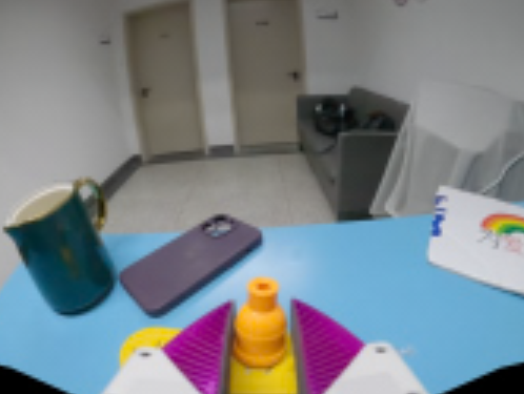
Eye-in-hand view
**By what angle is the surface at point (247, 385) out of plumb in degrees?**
85

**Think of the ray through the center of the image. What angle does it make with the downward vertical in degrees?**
62

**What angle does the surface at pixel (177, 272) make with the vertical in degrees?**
89

